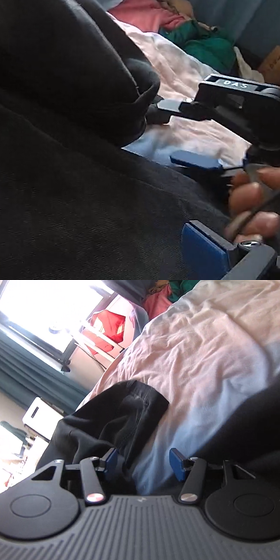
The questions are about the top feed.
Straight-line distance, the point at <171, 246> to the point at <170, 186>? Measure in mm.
Best guess: 70 mm.
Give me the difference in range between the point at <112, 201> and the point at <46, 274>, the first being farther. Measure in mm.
It's 73 mm deeper.
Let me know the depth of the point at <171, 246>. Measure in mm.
239 mm.
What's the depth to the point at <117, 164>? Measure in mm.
That's 284 mm.
